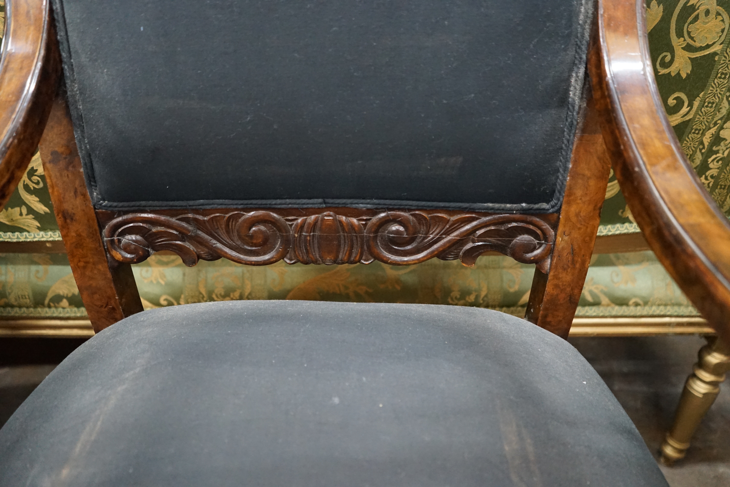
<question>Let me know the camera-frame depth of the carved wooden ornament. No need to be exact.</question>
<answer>~55 centimeters</answer>
